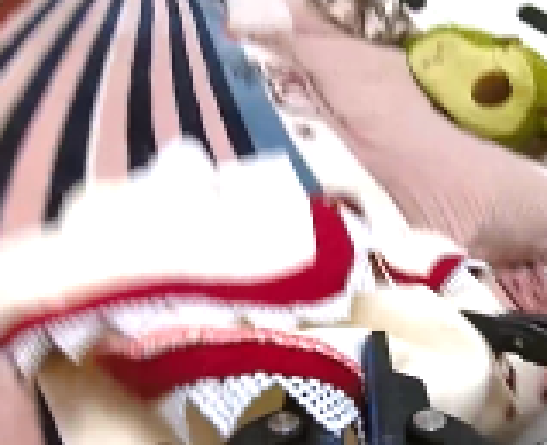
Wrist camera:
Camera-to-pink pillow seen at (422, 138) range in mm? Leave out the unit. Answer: 558
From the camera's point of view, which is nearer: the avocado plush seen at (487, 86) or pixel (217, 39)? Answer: avocado plush seen at (487, 86)
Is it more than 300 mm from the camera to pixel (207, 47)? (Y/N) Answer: Y.
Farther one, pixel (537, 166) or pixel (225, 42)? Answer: pixel (225, 42)
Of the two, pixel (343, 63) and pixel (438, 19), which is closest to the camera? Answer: pixel (343, 63)
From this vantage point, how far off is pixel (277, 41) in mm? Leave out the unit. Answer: 845
